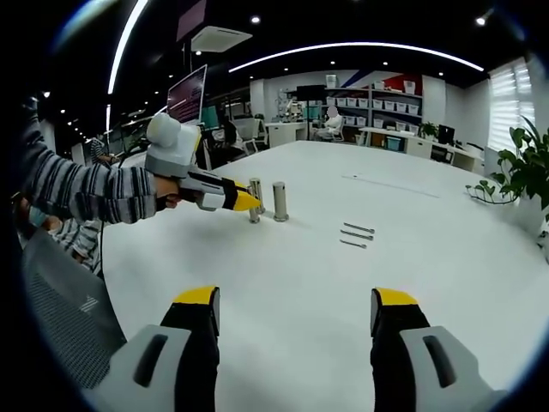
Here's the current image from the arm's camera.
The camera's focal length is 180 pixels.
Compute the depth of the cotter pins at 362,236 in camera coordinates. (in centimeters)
The cotter pins at 362,236 appears at a camera distance of 25.5 centimeters.

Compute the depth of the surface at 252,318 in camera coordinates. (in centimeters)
The surface at 252,318 appears at a camera distance of 15.3 centimeters.

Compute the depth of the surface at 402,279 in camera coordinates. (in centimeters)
The surface at 402,279 appears at a camera distance of 17.5 centimeters.

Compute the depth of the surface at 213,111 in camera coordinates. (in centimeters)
The surface at 213,111 appears at a camera distance of 153.3 centimeters.

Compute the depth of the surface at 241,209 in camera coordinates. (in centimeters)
The surface at 241,209 appears at a camera distance of 25.9 centimeters.

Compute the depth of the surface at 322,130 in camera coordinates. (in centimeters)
The surface at 322,130 appears at a camera distance of 378.1 centimeters.

